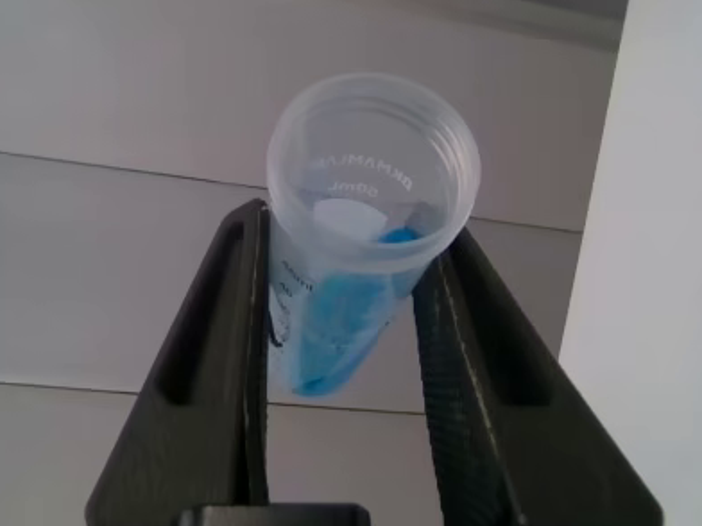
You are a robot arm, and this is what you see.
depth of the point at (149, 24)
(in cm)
I'd estimate 74.4 centimetres.

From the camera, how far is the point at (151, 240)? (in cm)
It's roughly 99.7 centimetres from the lens.

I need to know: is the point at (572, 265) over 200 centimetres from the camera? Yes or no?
no

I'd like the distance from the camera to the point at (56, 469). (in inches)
Maybe 38.3 inches.

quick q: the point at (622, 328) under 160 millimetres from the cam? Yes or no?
no

